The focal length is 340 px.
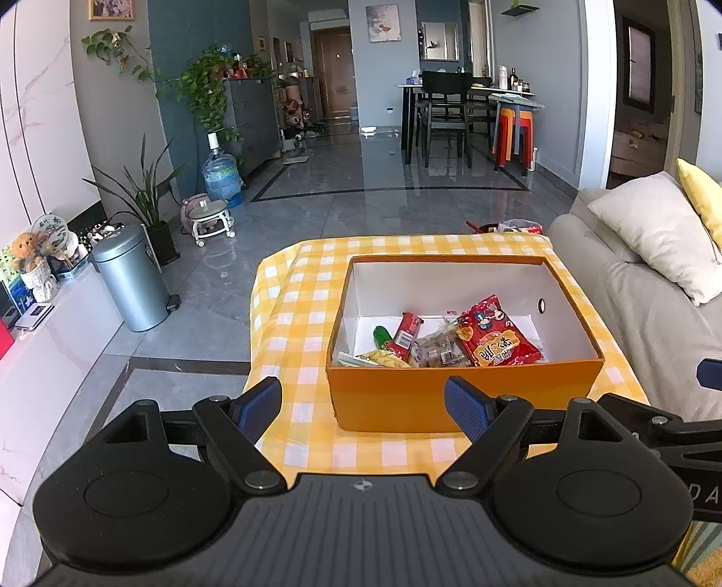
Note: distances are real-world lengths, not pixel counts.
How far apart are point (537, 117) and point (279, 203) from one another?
7.727 ft

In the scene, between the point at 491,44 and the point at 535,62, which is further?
the point at 491,44

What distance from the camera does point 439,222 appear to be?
182.6cm

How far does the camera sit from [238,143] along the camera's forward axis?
7.824ft

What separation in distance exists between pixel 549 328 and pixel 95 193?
1956 millimetres

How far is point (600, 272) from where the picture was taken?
0.70 metres

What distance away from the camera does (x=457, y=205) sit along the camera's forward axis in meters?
2.03

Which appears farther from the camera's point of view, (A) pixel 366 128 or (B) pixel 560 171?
(A) pixel 366 128

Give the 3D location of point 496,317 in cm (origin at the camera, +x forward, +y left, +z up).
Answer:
(44.1, -18.4, -2.0)

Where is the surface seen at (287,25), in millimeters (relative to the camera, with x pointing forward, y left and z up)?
(3956, 1208, 4446)

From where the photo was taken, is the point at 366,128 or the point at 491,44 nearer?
the point at 491,44

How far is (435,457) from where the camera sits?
1.142 ft

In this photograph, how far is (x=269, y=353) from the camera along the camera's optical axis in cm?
49.9

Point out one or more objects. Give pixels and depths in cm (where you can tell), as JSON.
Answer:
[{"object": "yellow snack", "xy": [384, 359]}, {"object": "small red pack", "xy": [406, 337], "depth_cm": 46.0}, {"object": "big red bag", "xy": [497, 334], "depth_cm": 42.6}, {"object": "orange box", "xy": [406, 400], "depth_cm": 33.6}, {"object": "yellow checked cloth", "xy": [298, 343], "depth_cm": 51.5}]

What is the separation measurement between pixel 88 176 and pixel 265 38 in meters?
3.59

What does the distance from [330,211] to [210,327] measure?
1.14 m

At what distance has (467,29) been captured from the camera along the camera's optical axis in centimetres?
347.1

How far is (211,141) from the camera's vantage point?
2.05 m
